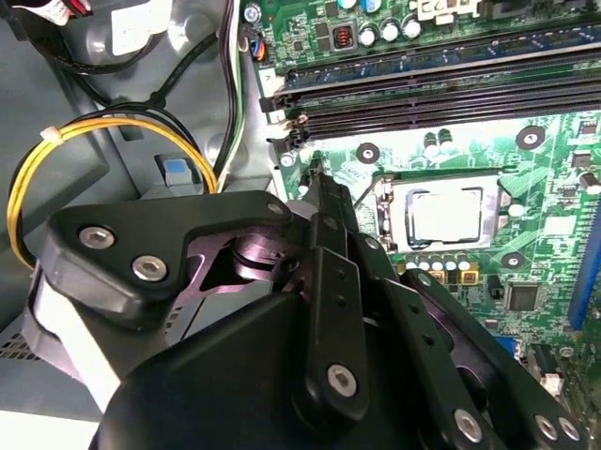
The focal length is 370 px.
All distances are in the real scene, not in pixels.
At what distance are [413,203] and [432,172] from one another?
0.061 ft

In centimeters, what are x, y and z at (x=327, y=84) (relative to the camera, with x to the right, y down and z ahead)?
(1.1, -5.4, 14.5)

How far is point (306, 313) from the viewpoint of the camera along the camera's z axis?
0.265 ft

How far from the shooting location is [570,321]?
0.721 feet

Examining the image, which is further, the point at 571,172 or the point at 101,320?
the point at 571,172

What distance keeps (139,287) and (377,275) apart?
7.0cm

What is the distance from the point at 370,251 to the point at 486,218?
10.1 centimetres

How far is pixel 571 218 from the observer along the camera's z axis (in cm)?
18.8

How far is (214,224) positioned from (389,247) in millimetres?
146

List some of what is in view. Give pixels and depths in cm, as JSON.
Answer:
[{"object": "cpu", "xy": [450, 214], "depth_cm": 19.4}]

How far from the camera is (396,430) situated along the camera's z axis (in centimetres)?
6.7

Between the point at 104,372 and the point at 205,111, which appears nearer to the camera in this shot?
the point at 104,372

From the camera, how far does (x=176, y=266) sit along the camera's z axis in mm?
75

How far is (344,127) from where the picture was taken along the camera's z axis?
0.180 meters

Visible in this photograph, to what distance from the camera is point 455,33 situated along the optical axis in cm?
15.1

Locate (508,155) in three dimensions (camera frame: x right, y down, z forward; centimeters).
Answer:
(9.9, -3.2, 17.6)

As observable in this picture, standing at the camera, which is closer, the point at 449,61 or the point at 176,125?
the point at 449,61

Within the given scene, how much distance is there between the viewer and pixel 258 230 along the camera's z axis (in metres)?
0.108
